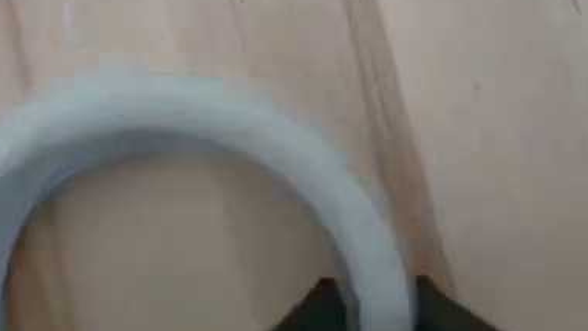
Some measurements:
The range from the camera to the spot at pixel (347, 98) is 10.4 cm.
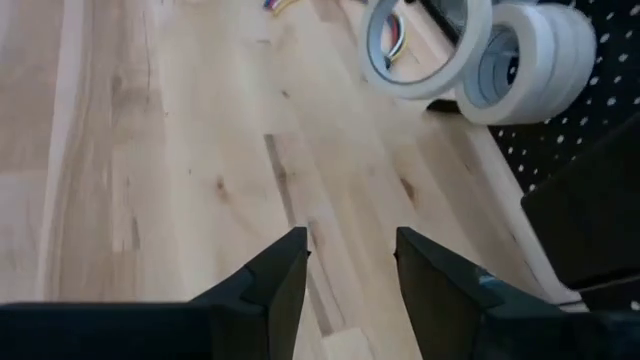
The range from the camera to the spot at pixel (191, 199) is 27.2 cm.
